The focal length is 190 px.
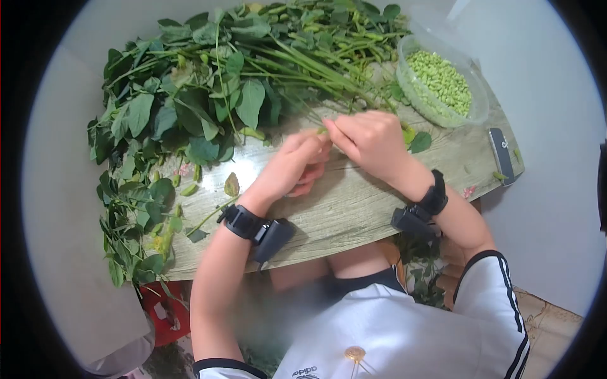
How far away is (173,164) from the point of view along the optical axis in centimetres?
30.6

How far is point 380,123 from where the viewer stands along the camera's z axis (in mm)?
205

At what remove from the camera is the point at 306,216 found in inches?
11.57

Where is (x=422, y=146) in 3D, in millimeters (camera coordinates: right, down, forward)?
(195, -78, 317)

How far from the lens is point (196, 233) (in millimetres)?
285

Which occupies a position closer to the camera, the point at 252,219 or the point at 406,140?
the point at 252,219

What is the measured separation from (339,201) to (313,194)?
4.2 cm

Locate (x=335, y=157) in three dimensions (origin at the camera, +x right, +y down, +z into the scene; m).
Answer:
(0.030, -0.049, 0.306)

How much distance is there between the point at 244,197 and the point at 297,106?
17.1 centimetres

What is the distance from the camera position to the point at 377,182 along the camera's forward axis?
303 mm

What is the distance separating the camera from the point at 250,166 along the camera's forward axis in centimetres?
30.9

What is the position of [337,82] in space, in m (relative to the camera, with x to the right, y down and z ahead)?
(0.032, -0.164, 0.269)

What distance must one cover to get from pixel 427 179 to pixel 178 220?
0.412 meters

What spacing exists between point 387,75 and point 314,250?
14.20 inches

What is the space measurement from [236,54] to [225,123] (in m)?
0.126

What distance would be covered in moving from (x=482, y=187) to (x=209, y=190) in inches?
21.33

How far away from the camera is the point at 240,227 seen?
23.0cm

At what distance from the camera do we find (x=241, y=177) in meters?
0.306

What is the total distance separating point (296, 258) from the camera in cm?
28.2
